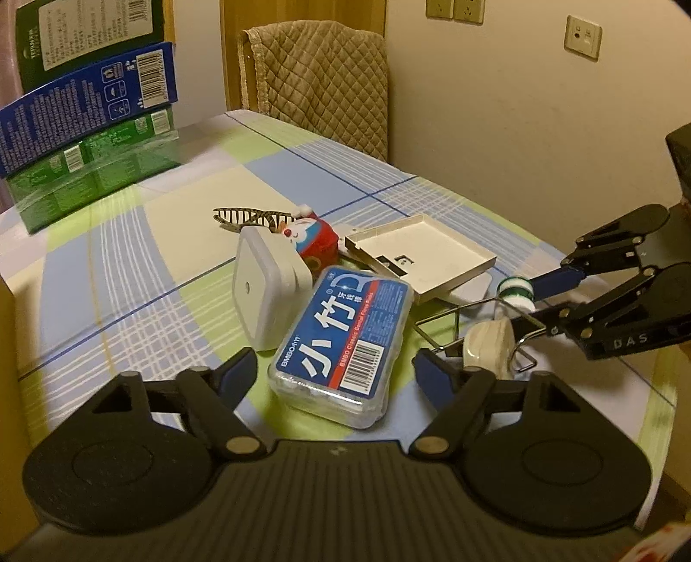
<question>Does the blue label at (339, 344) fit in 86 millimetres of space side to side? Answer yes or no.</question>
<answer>Yes.</answer>
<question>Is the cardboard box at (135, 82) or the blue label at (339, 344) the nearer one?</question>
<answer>blue label</answer>
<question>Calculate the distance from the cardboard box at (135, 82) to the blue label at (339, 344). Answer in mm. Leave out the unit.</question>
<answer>407</answer>
